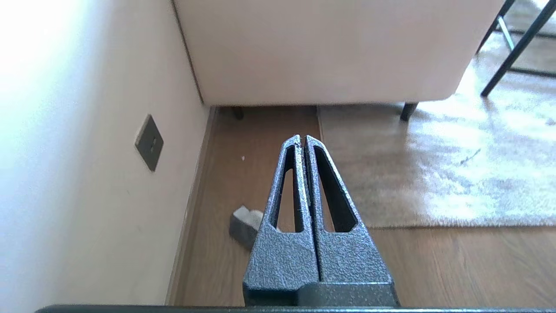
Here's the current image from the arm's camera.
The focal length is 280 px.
Is the floor @ (456, 269) more than 60 inches from where the picture was taken?
no
Report the depth value at the point at (87, 216). Roughly is fine.
Looks like 15 inches.
Between the floor @ (456, 269) and the point at (514, 51), what's the distance? Roughly is fine.
About 34 inches.
Not the pixel distance, the real one: how far is the point at (32, 31) from the point at (81, 214)? Roughly is fine.
Close to 9 inches.
Estimate depth: the point at (32, 31). Roughly is fine.
The camera is 12 inches from the point at (32, 31).
distance from camera to the point at (491, 190)? Roughly is fine.
35 inches or so.
